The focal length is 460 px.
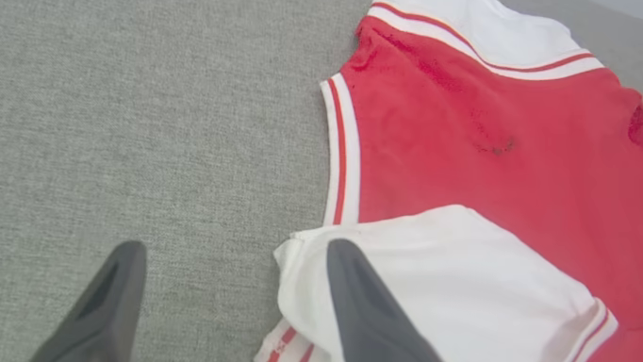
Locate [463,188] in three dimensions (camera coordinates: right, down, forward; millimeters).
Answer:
(74, 4, 259)

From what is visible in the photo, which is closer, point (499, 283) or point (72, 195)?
point (72, 195)

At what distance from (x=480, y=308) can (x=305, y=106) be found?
0.131 meters

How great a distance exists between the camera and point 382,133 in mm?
252

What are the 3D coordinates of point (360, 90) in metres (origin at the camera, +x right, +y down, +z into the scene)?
(0.020, -0.049, 0.261)

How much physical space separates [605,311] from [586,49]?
248 mm

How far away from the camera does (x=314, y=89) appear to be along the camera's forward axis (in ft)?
0.858

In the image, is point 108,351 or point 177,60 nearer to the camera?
point 108,351

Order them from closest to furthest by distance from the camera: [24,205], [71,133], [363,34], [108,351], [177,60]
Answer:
[108,351], [24,205], [71,133], [177,60], [363,34]

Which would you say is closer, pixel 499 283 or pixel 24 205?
pixel 24 205

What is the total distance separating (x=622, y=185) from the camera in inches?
12.17

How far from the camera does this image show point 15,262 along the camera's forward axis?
6.27 inches

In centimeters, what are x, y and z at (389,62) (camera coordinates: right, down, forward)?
(3.7, -6.6, 27.2)

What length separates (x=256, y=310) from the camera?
18.5 cm

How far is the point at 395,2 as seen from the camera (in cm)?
30.7

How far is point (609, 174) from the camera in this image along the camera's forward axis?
310 mm

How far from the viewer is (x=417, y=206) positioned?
23.9 cm

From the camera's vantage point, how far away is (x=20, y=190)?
0.569 feet

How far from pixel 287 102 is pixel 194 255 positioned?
0.333 feet

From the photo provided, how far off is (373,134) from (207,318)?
0.129 metres

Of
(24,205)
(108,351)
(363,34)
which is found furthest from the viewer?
(363,34)

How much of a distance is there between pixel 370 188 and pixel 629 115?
8.04 inches

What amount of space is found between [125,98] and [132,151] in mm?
31
